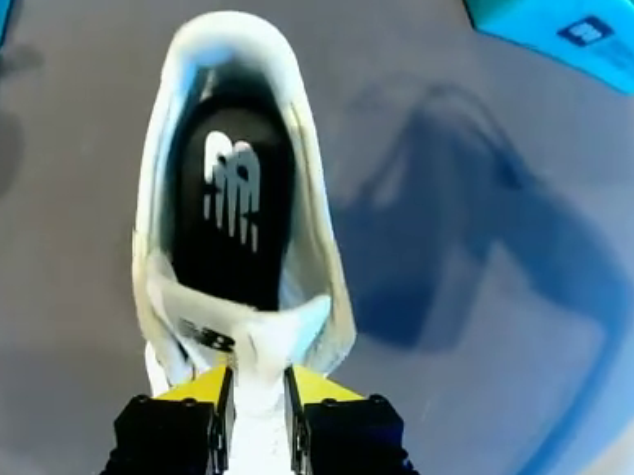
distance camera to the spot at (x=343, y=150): 8.9 inches
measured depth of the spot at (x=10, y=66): 6.3 inches
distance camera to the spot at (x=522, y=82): 10.6 inches
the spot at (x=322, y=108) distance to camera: 8.7 inches
